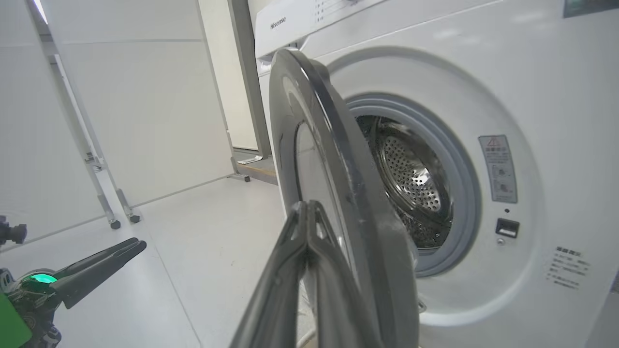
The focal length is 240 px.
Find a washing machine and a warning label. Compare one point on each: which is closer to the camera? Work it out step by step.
Washing machine: at (441, 100), depth ≈ 31.6 cm
Warning label: at (495, 148), depth ≈ 28.5 cm
Compare the depths: 28.5 < 31.6
Closer: warning label
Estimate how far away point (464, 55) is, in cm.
26.5
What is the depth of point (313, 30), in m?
0.402
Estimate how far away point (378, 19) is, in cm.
30.9
